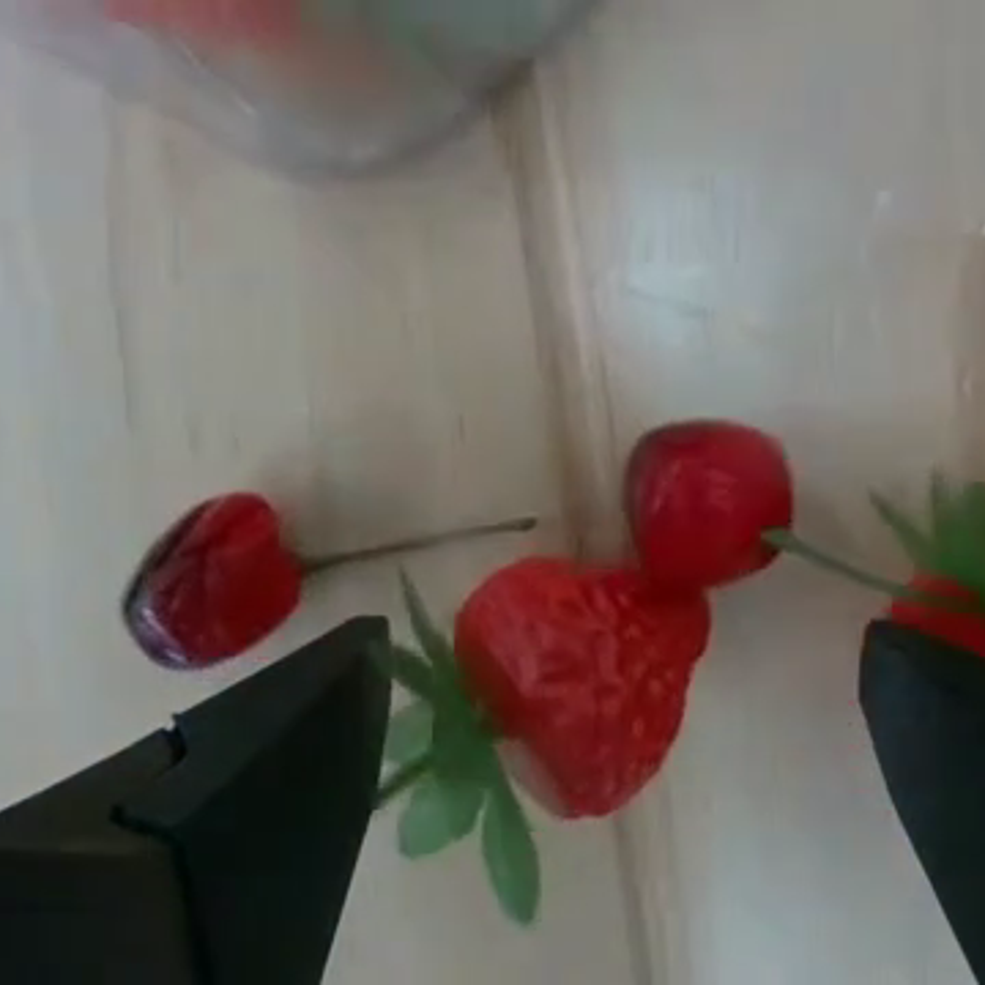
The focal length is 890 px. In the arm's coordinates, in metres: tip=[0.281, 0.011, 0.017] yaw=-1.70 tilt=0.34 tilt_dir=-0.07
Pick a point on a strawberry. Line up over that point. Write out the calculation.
Strawberry: pixel (584, 679)
Where the gripper would land: (631, 656)
Error right in the image: about -0.006 m
Error up in the image: about -0.003 m
Image right, in the arm's axes = (cos(yaw), sin(yaw)) = (cos(-1.70), sin(-1.70)) = (-0.129, -0.992)
Image up, in the arm's axes = (-sin(yaw), cos(yaw)) = (0.992, -0.129)
Move = error right * image right + error up * image up = -0.006 * (-0.129, -0.992) + (-0.003) * (0.992, -0.129) = (-0.002, 0.006) m
Target = tip + move = (0.281, 0.011) + (-0.002, 0.006) = (0.279, 0.017) m
Distance to move = sqrt((-0.002)^2 + 0.006^2) = 0.006 m
Lined up before the move (within 0.02 m)? 0.006 < 0.02, so yes
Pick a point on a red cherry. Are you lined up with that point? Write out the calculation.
Red cherry: pixel (707, 499)
Where the gripper would land: (631, 656)
Error right in the image: about 0.010 m
Error up in the image: about 0.019 m
Image right, in the arm's axes = (cos(yaw), sin(yaw)) = (cos(-1.70), sin(-1.70)) = (-0.129, -0.992)
Image up, in the arm's axes = (-sin(yaw), cos(yaw)) = (0.992, -0.129)
Move = error right * image right + error up * image up = 0.010 * (-0.129, -0.992) + 0.019 * (0.992, -0.129) = (0.018, -0.012) m
Target = tip + move = (0.281, 0.011) + (0.018, -0.012) = (0.299, -0.001) m
Distance to move = sqrt(0.018^2 + (-0.012)^2) = 0.022 m
Lined up (within 0.02 m)? 0.022 >= 0.02, so no
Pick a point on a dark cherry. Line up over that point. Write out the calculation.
Dark cherry: pixel (217, 578)
Where the gripper would land: (631, 656)
Error right in the image: about -0.052 m
Error up in the image: about 0.009 m
Image right, in the arm's axes = (cos(yaw), sin(yaw)) = (cos(-1.70), sin(-1.70)) = (-0.129, -0.992)
Image up, in the arm's axes = (-sin(yaw), cos(yaw)) = (0.992, -0.129)
Move = error right * image right + error up * image up = -0.052 * (-0.129, -0.992) + 0.009 * (0.992, -0.129) = (0.016, 0.050) m
Target = tip + move = (0.281, 0.011) + (0.016, 0.050) = (0.297, 0.061) m
Distance to move = sqrt(0.016^2 + 0.050^2) = 0.052 m
Lined up before the move (within 0.02 m)? 0.052 >= 0.02, so no
